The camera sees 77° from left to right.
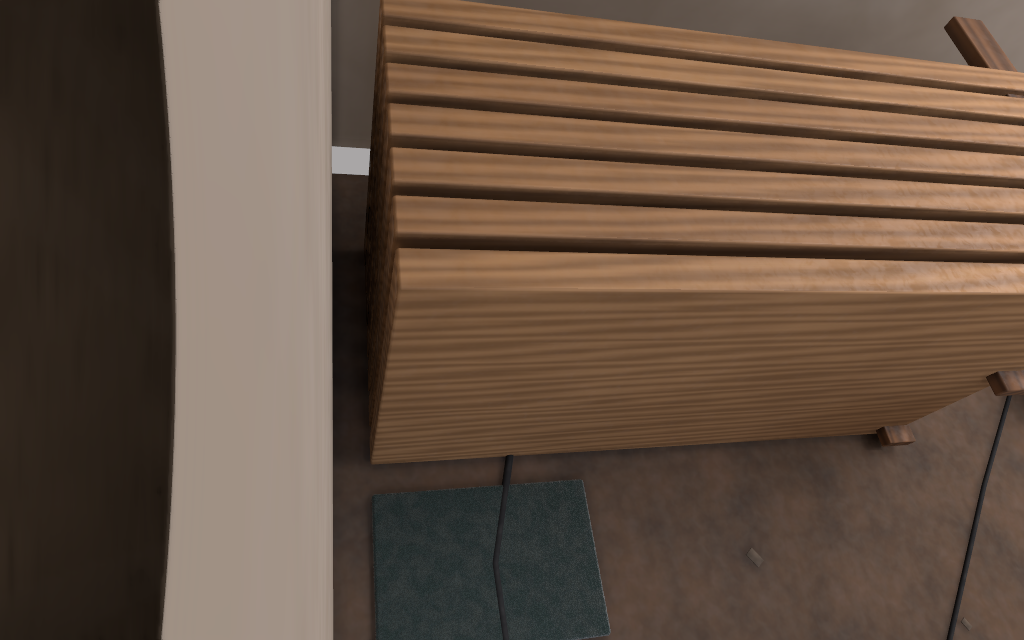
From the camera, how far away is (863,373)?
1994 mm

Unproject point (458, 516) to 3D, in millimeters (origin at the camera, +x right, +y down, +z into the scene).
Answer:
(-175, 641, 2118)

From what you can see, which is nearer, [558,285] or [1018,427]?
[558,285]

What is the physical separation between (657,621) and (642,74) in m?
1.689

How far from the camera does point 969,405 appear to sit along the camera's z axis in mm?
2898

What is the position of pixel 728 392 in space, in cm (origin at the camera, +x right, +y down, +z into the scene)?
(66.2, 22.2, 198.4)

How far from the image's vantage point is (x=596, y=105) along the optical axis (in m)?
1.591

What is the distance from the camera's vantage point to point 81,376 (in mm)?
225

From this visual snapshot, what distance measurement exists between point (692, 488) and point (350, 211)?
5.608 ft

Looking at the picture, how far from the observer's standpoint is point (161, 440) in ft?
1.078

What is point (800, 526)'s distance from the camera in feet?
7.915

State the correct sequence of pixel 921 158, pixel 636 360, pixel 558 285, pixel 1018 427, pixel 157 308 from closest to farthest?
pixel 157 308 < pixel 558 285 < pixel 636 360 < pixel 921 158 < pixel 1018 427

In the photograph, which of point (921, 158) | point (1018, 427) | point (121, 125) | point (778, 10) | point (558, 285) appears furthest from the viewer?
point (1018, 427)

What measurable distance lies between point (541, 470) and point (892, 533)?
1400 mm

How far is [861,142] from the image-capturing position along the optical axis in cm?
183.3

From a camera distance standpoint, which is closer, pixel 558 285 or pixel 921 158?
pixel 558 285

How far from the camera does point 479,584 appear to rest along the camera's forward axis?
2.032 metres

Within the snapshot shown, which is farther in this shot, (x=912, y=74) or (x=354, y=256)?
(x=354, y=256)

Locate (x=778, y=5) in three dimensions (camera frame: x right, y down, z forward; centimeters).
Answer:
(100.4, -118.4, 244.4)

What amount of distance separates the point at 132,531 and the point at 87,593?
0.054m

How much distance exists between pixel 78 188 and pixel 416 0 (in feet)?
5.238

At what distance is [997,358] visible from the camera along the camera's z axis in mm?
2038

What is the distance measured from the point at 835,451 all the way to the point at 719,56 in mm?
1657
